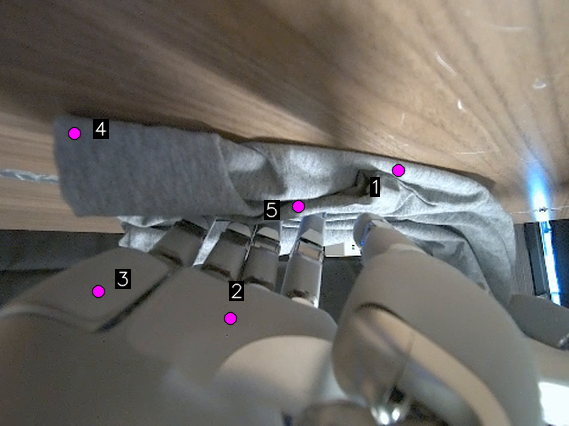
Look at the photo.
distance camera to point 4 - 3.5 inches
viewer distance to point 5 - 5.3 inches
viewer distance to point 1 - 5.9 inches
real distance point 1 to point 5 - 2.5 inches
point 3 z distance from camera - 2.4 inches
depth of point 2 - 2.5 inches
